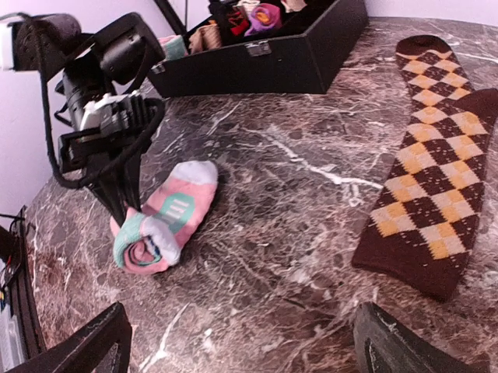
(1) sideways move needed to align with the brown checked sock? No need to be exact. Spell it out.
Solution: Right: four inches
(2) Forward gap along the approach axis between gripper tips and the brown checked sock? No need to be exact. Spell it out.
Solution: Two inches
